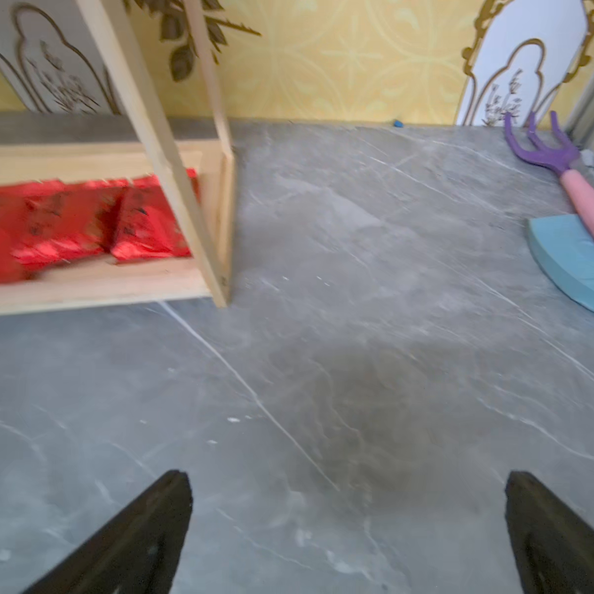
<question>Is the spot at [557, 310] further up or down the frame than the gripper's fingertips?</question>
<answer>Up</answer>
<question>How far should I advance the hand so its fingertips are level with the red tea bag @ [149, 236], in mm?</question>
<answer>About 178 millimeters</answer>
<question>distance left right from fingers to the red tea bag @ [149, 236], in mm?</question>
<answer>146 millimeters to the left</answer>
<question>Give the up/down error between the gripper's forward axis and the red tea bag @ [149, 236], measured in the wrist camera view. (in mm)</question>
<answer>16 millimeters up</answer>
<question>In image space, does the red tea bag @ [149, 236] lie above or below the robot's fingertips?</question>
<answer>Above</answer>
